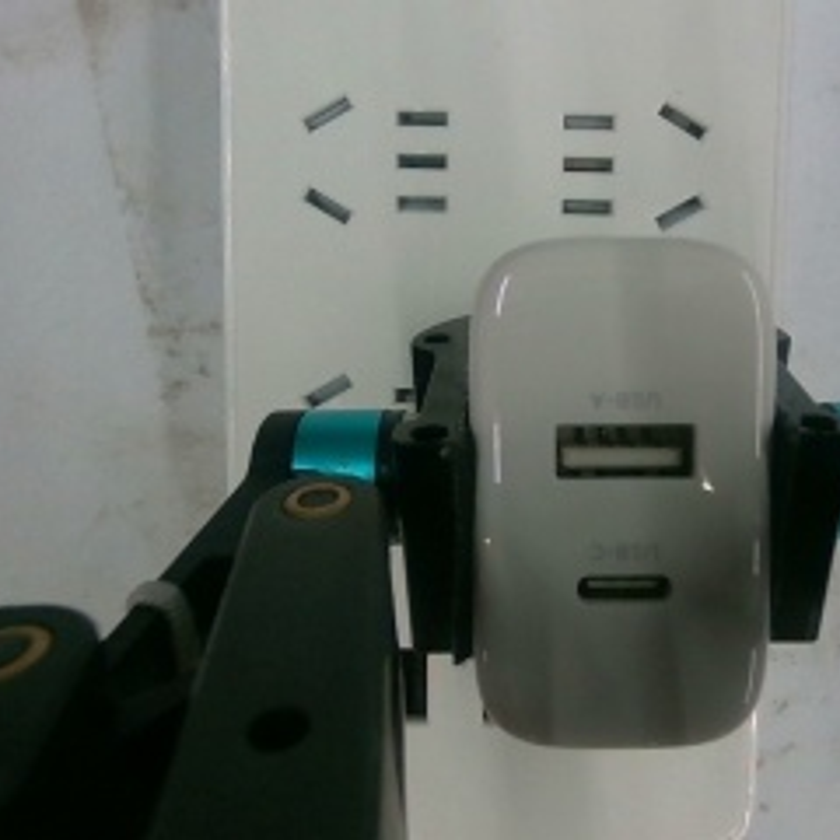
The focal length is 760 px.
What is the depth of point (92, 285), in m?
0.15
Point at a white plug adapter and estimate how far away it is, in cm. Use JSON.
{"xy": [621, 327], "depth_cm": 7.8}
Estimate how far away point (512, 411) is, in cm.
7.8
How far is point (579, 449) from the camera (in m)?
0.08
